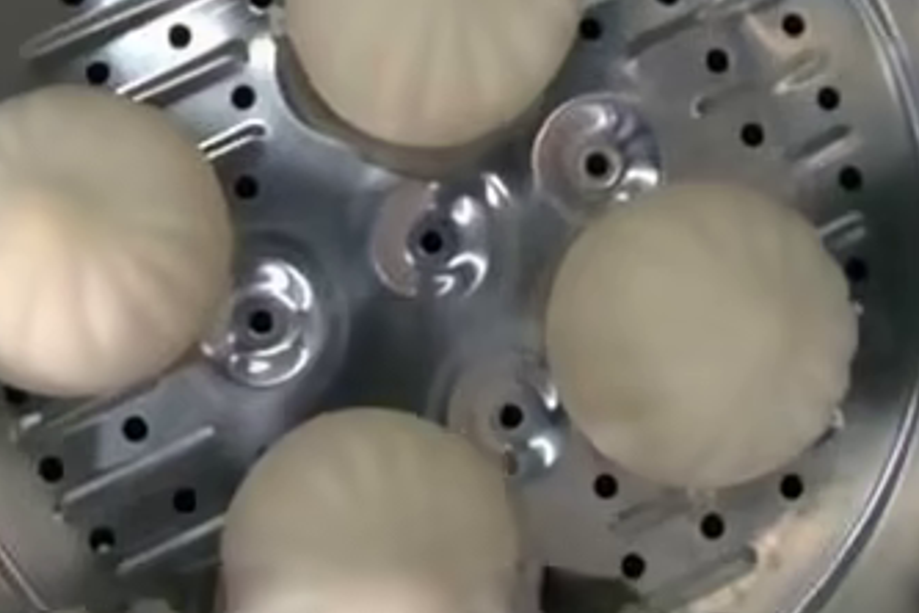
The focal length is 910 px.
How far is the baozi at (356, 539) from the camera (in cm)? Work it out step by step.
Physical span ≈ 7.8 cm
Opposite edges: (222, 539), (522, 539)
Span in the image = 522 - 222 = 300 px
Depth = focal length * physical span / span in the image = 910 * 7.8 / 300 = 23.7 cm
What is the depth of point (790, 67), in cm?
24.9
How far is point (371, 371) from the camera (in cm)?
24.5
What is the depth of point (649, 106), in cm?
24.8
